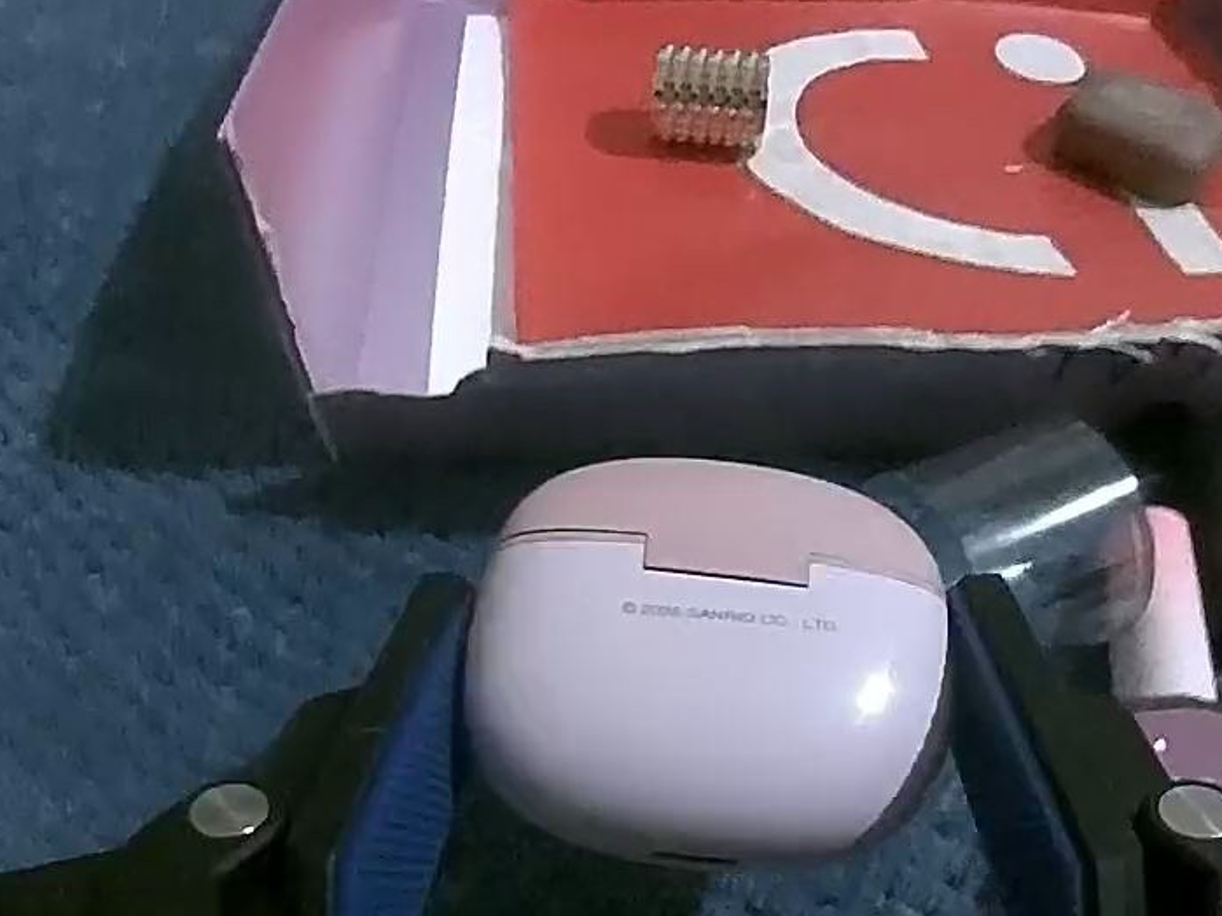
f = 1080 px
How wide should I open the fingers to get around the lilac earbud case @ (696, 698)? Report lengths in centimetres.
4.8cm

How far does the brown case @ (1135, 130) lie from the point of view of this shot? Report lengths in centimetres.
28.7cm

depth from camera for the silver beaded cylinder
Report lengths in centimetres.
27.4cm

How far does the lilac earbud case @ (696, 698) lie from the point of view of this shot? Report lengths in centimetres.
9.8cm

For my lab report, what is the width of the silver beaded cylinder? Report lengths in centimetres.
3.0cm

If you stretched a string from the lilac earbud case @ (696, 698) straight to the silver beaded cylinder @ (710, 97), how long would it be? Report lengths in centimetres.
20.0cm

